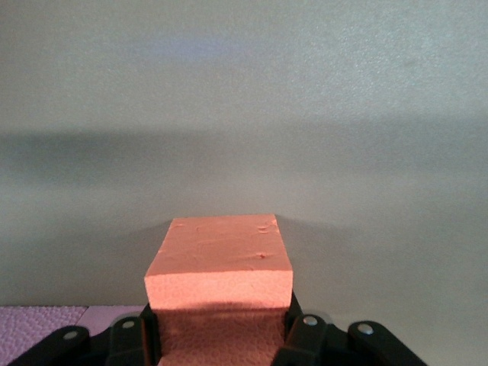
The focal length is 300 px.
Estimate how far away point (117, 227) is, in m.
0.177
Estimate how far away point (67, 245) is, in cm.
18.0
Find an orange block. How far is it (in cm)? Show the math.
Position in the image: (219, 278)
Edge pixels: (146, 290), (291, 290)
Apparent size = 291 - 146 = 145 px
Physical size ≈ 5.8 cm
Distance = focal length × physical size / apparent size = 300 × 5.8 / 145 = 12.0 cm
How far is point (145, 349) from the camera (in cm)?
9.2
